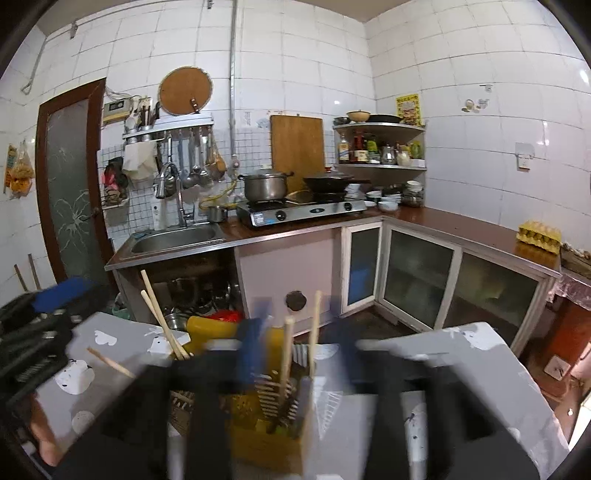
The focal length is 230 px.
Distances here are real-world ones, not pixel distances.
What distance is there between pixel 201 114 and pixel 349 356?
1.559 metres

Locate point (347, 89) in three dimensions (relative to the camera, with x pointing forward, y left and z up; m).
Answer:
(1.650, -0.455, 1.355)

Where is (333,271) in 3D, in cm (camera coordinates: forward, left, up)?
(137.3, -22.8, -17.8)

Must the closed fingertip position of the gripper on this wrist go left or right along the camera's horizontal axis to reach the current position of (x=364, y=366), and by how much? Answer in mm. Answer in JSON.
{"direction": "right", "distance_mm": 25}

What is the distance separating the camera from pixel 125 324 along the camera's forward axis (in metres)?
0.394

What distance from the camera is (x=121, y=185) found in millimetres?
1037

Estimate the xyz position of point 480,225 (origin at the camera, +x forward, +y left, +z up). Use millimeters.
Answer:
(1069, -1141, 103)

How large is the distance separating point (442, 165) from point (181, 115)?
6.162 ft

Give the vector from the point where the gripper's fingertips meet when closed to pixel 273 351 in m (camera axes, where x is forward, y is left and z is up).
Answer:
(0.057, 0.021, -0.061)

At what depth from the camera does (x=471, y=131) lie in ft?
3.564

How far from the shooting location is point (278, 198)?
1225mm

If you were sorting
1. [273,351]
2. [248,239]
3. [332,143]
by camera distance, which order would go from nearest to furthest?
[273,351]
[248,239]
[332,143]

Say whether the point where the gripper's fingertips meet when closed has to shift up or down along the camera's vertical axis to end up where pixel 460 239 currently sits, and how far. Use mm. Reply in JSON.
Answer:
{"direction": "up", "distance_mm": 51}

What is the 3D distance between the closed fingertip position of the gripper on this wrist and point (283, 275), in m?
1.082

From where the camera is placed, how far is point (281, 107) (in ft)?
4.793

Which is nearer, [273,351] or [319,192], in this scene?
[273,351]

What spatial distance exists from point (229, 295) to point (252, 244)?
479mm

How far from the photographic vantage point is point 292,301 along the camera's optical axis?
128.2cm

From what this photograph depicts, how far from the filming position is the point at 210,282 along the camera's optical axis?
1392mm

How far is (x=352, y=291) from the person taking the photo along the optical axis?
143.6 cm

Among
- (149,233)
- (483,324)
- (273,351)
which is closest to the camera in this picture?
(273,351)

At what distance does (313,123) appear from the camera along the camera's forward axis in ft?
5.186

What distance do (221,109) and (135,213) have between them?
0.890m

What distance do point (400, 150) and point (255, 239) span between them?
131.6 cm

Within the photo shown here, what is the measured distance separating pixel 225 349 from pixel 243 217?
117.7 centimetres

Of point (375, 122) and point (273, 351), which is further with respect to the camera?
point (375, 122)

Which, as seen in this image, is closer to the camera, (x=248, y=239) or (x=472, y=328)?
(x=472, y=328)
